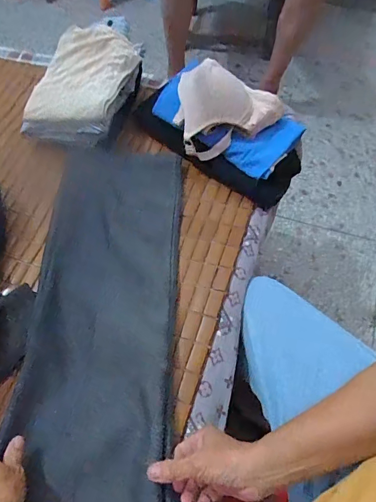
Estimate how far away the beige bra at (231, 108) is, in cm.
64.2
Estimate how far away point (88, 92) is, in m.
0.65
